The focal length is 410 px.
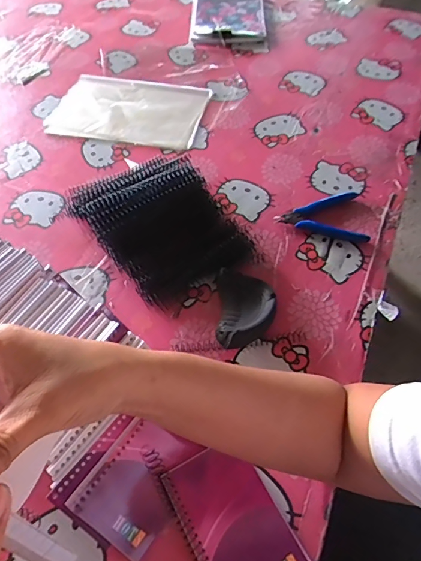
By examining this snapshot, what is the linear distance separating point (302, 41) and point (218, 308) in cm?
66.0

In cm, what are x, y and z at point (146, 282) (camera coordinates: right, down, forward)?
(-8.0, 0.3, 51.1)

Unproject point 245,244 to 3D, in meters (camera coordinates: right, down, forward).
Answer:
(0.045, -0.046, 0.530)

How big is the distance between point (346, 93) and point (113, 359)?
68.9cm

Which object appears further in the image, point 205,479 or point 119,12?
point 119,12

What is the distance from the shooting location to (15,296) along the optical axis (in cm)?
44.1

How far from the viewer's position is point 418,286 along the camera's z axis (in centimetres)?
149.1

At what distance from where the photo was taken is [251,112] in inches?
27.80

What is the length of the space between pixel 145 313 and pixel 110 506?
21.0 cm

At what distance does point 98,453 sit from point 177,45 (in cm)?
80.5

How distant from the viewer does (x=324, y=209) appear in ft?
1.90

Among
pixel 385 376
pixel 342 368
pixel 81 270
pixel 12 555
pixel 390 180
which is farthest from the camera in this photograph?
pixel 385 376

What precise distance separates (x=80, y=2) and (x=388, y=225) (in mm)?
895

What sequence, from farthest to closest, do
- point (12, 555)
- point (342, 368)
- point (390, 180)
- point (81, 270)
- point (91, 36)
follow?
1. point (91, 36)
2. point (390, 180)
3. point (81, 270)
4. point (342, 368)
5. point (12, 555)

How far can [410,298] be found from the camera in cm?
147.0

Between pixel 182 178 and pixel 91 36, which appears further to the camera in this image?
pixel 91 36

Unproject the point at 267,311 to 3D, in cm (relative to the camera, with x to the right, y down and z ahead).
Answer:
(6.5, 3.6, 46.3)

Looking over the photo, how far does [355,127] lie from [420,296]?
99.1 cm

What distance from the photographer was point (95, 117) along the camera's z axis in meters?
0.71

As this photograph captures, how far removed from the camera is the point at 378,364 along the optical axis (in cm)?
159.7

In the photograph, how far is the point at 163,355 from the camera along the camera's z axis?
25.4 cm

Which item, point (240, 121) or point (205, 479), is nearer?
point (205, 479)

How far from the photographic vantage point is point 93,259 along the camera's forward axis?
547 mm
